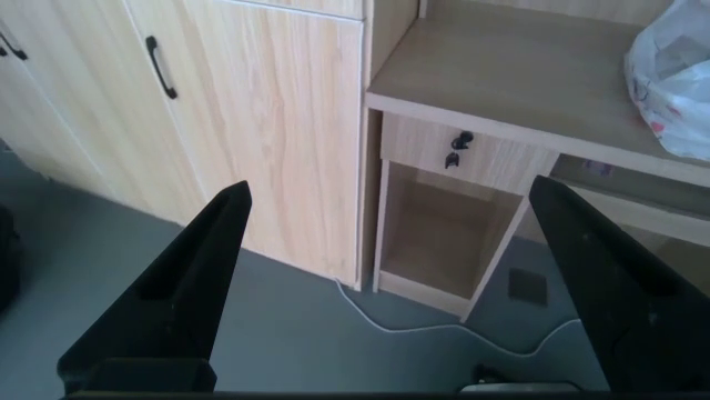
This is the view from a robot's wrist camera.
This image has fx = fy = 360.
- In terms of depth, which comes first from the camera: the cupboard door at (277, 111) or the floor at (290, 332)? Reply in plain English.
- When the cupboard door at (277, 111) and the floor at (290, 332) are compared by distance to the camera, the closer is the cupboard door.
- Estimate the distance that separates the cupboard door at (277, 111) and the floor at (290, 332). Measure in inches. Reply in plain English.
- As the crow flies, the cupboard door at (277, 111) to the floor at (290, 332) is 25.7 in.
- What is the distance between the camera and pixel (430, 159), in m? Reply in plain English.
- From the viewpoint of this photo, pixel (430, 159) is 0.661 m away.
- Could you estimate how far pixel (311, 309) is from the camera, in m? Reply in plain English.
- From where the picture was taken, pixel (311, 309) is about 1.095 m away.
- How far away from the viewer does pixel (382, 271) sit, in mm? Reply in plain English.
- Relative to the camera, pixel (382, 271) sits at a depth of 1043 mm.
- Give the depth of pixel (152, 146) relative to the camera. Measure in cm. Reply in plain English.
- The range from the camera to pixel (152, 146) is 89.6 cm.
